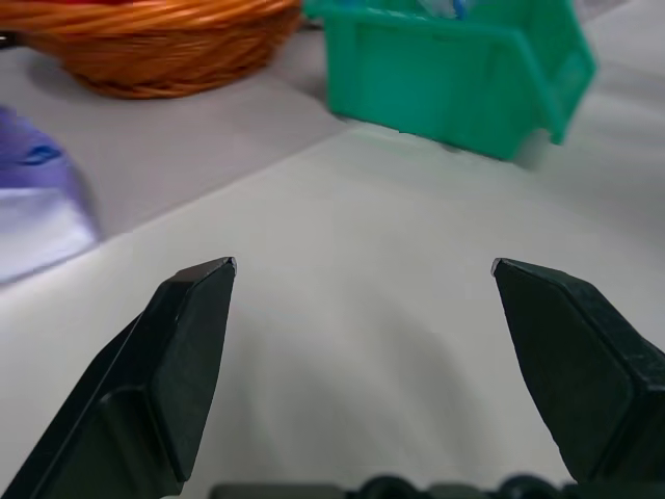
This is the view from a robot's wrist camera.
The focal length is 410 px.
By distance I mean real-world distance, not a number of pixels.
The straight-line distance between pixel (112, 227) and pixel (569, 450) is 8.3 inches.
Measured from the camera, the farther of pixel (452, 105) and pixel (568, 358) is pixel (452, 105).
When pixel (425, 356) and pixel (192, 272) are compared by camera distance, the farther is pixel (425, 356).
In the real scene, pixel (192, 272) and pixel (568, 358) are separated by 2.9 inches, point to point.
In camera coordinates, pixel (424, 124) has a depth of 10.4 inches.
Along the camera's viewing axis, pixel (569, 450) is 2.9 inches out.
